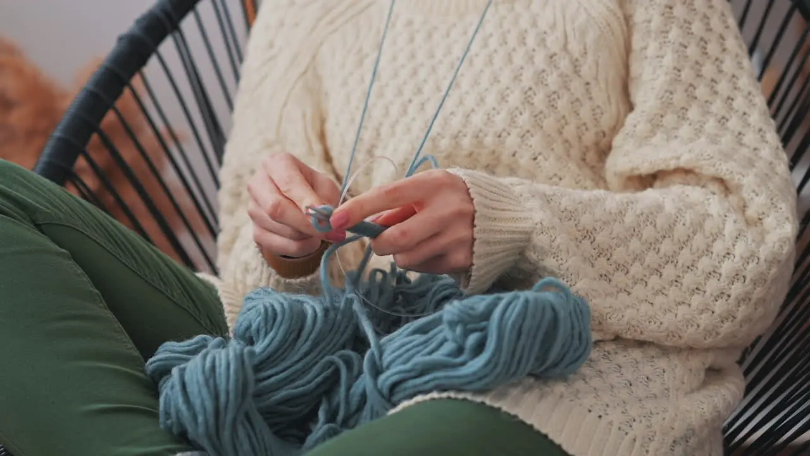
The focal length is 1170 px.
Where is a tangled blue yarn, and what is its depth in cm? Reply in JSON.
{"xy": [357, 360], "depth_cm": 88.9}
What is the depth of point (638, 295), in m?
0.98
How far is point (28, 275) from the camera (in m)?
0.86
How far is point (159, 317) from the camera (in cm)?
96.9
